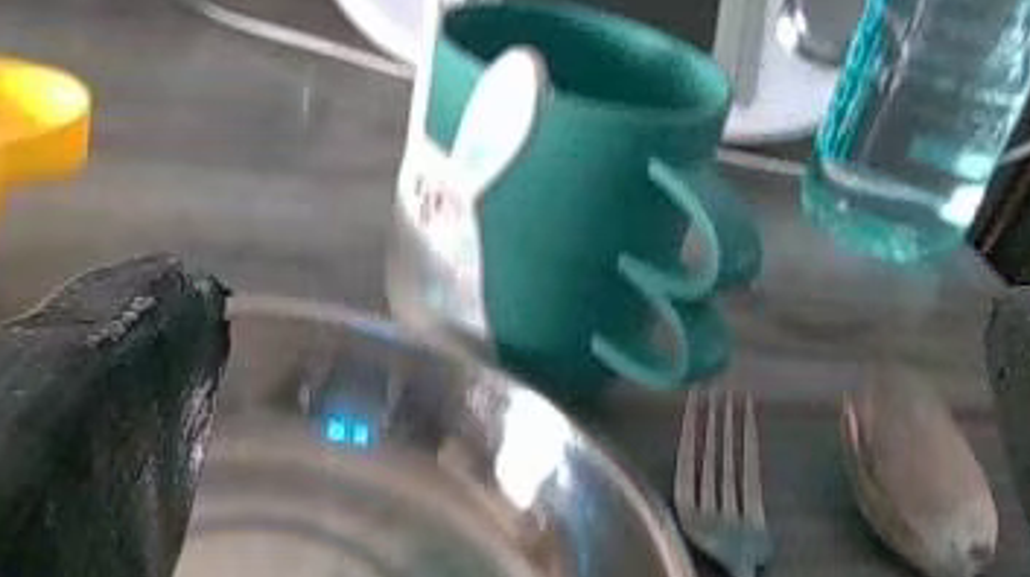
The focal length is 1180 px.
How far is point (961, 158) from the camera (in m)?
0.454
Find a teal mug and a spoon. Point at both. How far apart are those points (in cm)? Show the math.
Teal mug: pixel (573, 228), depth ≈ 27.9 cm
Spoon: pixel (923, 491), depth ≈ 30.3 cm
Gap in the image plane ≈ 11.5 cm
Depth gap = 30.3 − 27.9 = 2.4 cm
Straight-line distance = √(gap in the image plane² + depth gap²) = √(11.5² + 2.4²) = 11.7 cm
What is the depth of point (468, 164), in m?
0.284
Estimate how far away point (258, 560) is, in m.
0.244
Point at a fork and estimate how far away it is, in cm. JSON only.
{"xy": [722, 470], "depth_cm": 30.8}
